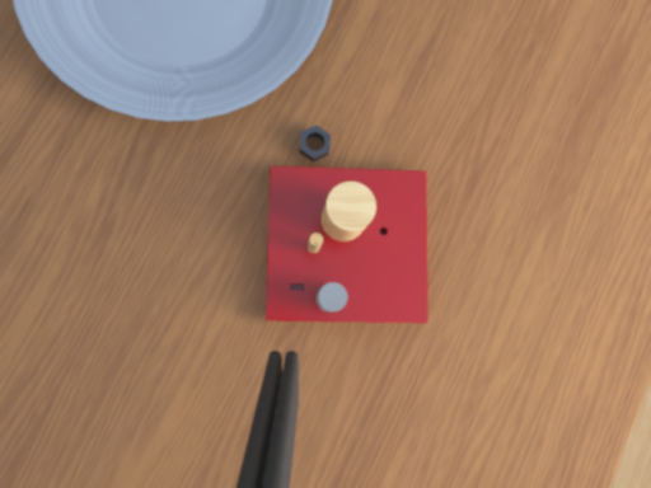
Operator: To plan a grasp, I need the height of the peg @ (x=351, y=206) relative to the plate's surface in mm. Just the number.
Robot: 43
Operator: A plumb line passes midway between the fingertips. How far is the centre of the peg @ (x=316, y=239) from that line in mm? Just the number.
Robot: 60
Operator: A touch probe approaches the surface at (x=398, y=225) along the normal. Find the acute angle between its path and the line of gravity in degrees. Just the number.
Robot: 0
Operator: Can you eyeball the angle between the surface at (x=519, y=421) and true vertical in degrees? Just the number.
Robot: 90
